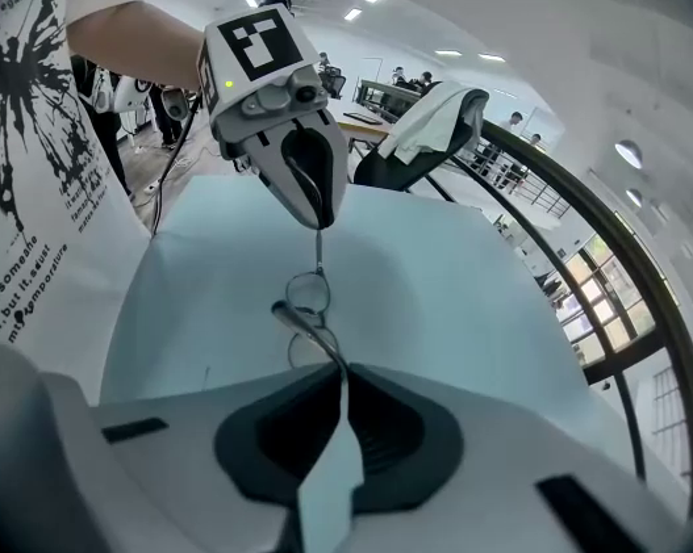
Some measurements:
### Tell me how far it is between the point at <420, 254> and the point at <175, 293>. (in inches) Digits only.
14.7

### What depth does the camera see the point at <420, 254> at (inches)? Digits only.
13.6

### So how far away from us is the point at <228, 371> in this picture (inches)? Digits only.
6.6

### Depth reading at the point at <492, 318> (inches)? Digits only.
11.6

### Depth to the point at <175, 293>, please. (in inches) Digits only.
7.6

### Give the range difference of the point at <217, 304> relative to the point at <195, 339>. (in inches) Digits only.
1.1

